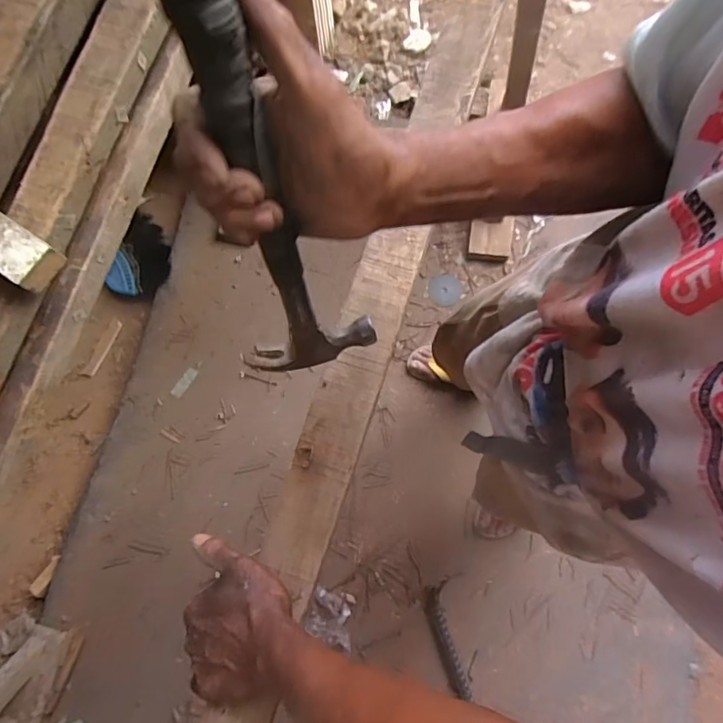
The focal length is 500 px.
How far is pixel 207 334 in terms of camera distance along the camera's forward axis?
1376 mm

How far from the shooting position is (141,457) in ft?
4.183

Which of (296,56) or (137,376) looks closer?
(296,56)

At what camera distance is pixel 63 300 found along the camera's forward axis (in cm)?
53.6

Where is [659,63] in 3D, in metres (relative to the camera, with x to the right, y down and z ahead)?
(0.172, -0.173, 0.288)

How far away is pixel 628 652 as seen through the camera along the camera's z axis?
1.152 metres

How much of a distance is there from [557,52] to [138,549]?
182.4 cm

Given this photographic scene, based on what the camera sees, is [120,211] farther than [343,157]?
Yes

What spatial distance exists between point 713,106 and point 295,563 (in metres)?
0.449

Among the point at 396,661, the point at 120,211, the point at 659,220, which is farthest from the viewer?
the point at 396,661

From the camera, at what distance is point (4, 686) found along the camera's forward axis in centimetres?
105.2

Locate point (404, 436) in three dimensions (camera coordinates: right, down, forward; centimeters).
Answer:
(10.9, 19.3, 128.0)

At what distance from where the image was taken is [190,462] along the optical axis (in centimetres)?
127.2

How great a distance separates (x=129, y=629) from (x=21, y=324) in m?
0.971

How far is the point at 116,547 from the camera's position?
1.222 metres

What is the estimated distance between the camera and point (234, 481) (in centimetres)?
126.5

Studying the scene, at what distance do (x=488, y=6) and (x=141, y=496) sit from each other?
123.0 centimetres

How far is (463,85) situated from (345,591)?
3.543 ft

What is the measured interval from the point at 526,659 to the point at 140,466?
1.049 m

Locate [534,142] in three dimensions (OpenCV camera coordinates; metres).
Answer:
(0.110, -0.139, 0.316)

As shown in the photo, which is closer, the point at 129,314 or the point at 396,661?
the point at 396,661

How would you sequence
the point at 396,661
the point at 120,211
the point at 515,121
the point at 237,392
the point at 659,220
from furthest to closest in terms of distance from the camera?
the point at 237,392 → the point at 396,661 → the point at 120,211 → the point at 515,121 → the point at 659,220

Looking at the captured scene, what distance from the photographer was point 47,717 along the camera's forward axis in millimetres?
1086
